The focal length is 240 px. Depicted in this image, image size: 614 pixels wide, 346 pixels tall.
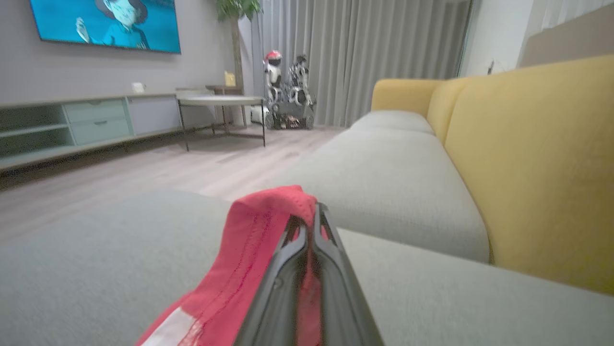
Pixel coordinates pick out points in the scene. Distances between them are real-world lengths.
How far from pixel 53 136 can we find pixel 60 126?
0.18 metres

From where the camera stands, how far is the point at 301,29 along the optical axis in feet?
11.21

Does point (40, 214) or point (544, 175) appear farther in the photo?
point (40, 214)

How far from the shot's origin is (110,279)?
27.4cm

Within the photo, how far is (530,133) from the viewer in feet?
1.48

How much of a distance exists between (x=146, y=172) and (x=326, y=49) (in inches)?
116.41

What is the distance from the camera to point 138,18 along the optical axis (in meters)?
2.06

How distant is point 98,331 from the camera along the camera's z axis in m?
0.21

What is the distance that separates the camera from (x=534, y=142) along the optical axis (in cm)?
43.3

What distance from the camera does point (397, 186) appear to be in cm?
59.6

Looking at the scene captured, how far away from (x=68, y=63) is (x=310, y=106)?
8.281ft

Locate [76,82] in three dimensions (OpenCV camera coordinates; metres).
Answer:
(-1.825, -0.870, 1.791)

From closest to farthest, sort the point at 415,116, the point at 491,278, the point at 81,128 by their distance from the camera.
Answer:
the point at 491,278
the point at 81,128
the point at 415,116

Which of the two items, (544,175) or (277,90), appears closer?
(544,175)

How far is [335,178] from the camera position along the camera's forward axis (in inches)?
25.43

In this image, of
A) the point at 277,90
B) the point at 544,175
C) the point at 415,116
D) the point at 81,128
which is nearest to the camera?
the point at 544,175

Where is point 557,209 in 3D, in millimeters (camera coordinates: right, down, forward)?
(407, 27, 368)

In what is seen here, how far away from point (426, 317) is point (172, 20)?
3219 mm

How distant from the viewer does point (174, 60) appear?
253.3cm

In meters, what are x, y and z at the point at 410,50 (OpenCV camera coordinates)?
(1.361, -1.867, 3.060)

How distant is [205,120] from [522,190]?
2.87 meters

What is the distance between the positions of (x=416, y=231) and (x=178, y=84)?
300.1cm

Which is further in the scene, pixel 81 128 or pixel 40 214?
pixel 81 128
